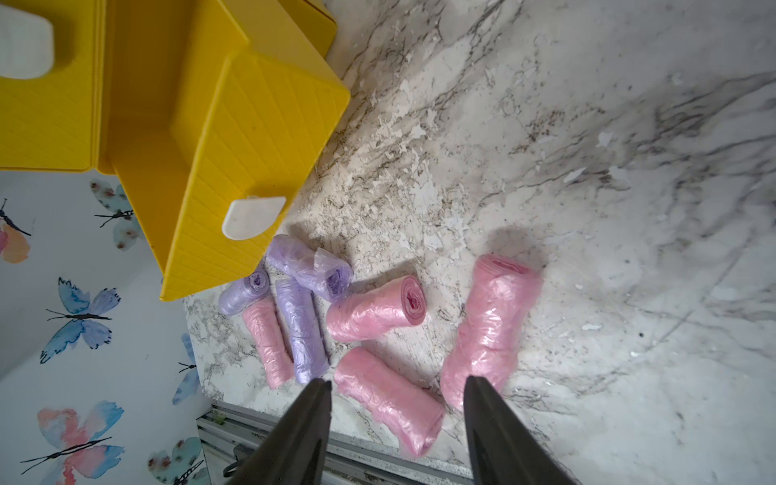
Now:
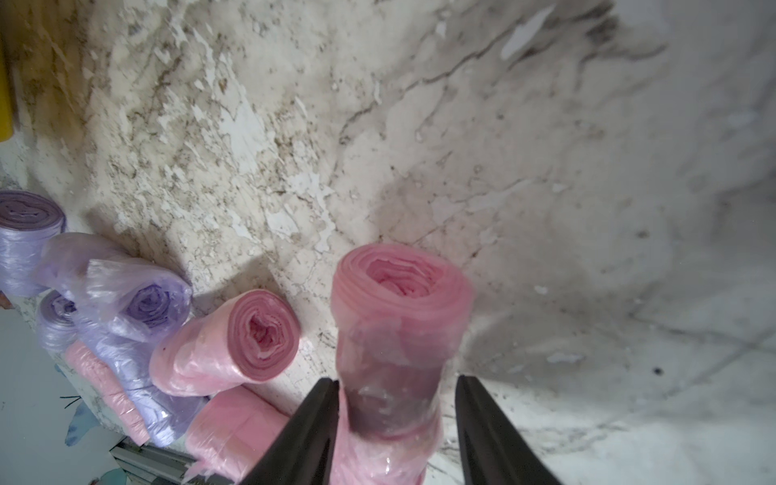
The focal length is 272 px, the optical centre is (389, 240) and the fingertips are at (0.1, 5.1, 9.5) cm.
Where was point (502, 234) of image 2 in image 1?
[560, 256]
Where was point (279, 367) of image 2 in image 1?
[418, 321]
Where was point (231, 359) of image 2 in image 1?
[401, 306]
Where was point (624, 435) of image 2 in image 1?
[627, 378]
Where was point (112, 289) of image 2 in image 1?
[326, 265]
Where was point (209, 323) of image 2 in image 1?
[386, 289]
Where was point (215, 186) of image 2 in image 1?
[395, 218]
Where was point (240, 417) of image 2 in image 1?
[370, 363]
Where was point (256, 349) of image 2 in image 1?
[410, 307]
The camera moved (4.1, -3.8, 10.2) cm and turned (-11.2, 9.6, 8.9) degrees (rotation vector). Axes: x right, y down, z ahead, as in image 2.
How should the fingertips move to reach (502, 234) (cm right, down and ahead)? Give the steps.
Match in image 1: (560, 256)
Lens distortion: small
Corrected for the turn = (560, 256) rotated by (11.2, -9.6, -8.9) degrees = (501, 182)
Disparity in y = 182 - 234 = -52 px
Pixels from centre = 182 - 240 = -58 px
Depth = (focal length × move down - pixels from centre × move ahead) / disparity = (272 × (-3.8) - (-58) × 10.2) / (-52) = (-1033.6 - (-591.6)) / (-52) = -442 / (-52) = 8.5 cm
Right of the camera = (x - centre x) × depth / focal length = (502 - 389) × 8.5 / 272 = 3.5 cm
Down from the camera = (y - centre y) × depth / focal length = (234 - 240) × 8.5 / 272 = -0.2 cm
Offset = (right, down, depth) - fingertips = (3.5, -0.2, 8.5) - (0.1, 5.1, 9.5) = (3.4, -5.3, -1.0) cm
Between the fingers? no
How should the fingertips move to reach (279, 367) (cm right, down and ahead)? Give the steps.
Match in image 1: (418, 321)
Lens distortion: small
Corrected for the turn = (418, 321) rotated by (11.2, -9.6, -8.9) degrees = (380, 264)
Disparity in y = 264 - 367 = -103 px
Pixels from centre = 264 - 240 = 24 px
Depth = (focal length × move down - pixels from centre × move ahead) / disparity = (272 × (-3.8) - 24 × 10.2) / (-103) = (-1033.6 - 244.8) / (-103) = -1278.4 / (-103) = 12.4 cm
Right of the camera ≈ -5.0 cm
Down from the camera ≈ 5.4 cm
Offset = (right, down, depth) - fingertips = (-5.0, 5.4, 12.4) - (0.1, 5.1, 9.5) = (-5.1, 0.3, 2.9) cm
Between the fingers? no
